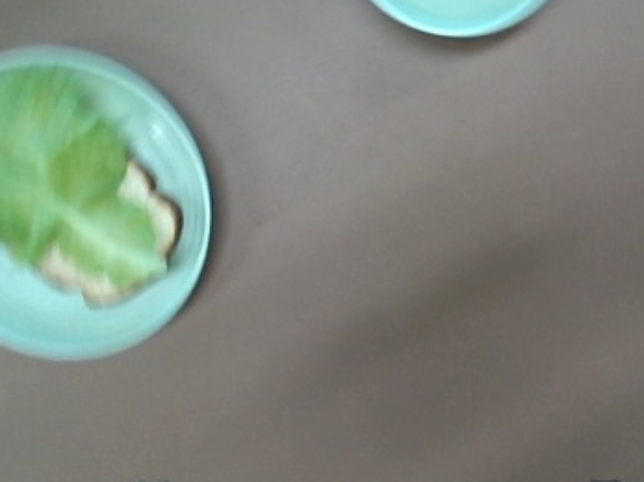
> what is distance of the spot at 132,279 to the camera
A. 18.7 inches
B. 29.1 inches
A. 18.7 inches
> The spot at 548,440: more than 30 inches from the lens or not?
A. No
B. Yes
A. No
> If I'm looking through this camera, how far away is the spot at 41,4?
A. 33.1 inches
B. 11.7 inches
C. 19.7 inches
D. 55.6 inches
C. 19.7 inches
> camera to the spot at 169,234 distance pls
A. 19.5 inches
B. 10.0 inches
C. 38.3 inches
A. 19.5 inches
